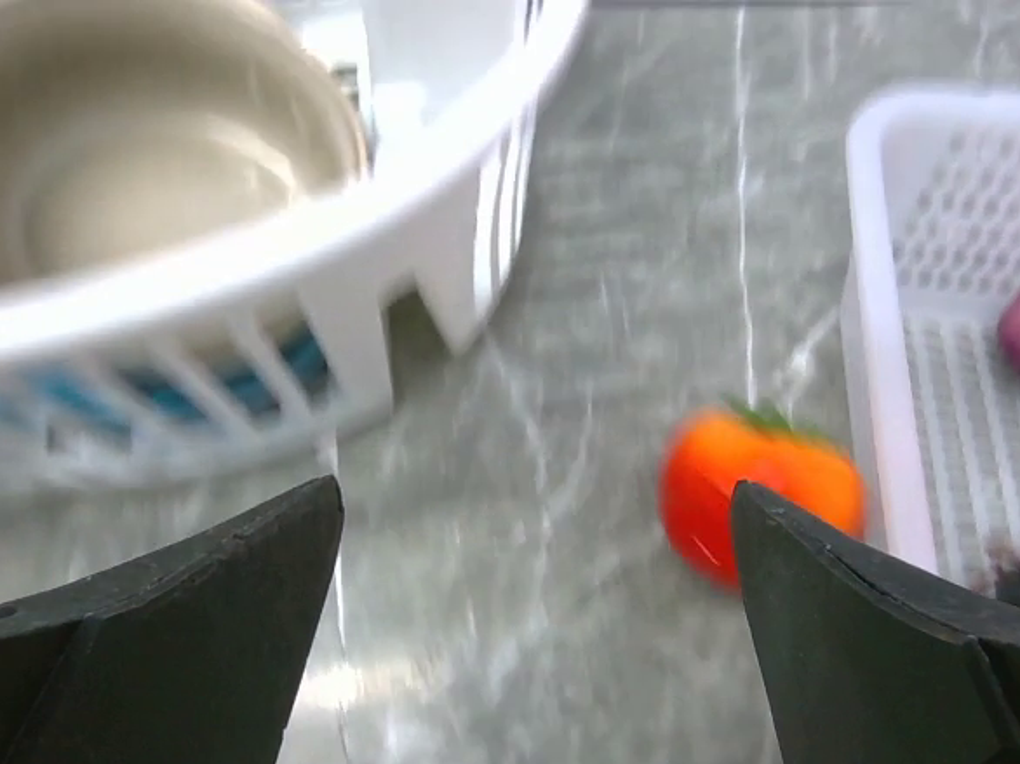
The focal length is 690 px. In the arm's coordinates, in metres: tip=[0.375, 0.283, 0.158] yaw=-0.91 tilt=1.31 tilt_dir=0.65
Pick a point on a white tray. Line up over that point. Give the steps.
White tray: at (973, 187)
Going straight down, the gripper lands at: (540, 612)
Offset right in the image ≈ 0.191 m
Offset up in the image ≈ 0.172 m
Image right, in the arm's axes = (cos(yaw), sin(yaw)) = (cos(-0.91), sin(-0.91)) = (0.614, -0.790)
Image up, in the arm's axes = (-sin(yaw), cos(yaw)) = (0.790, 0.614)
Move = offset right × image right + offset up × image up = 0.191 × (0.614, -0.790) + 0.172 × (0.790, 0.614) = (0.253, -0.045) m
Target = tip + move = (0.375, 0.283) + (0.253, -0.045) = (0.628, 0.238) m
Length of the move = √(0.253² + (-0.045)²) = 0.257 m
Lined up before moving (within 0.02 m)? 0.257 ≥ 0.02, so no
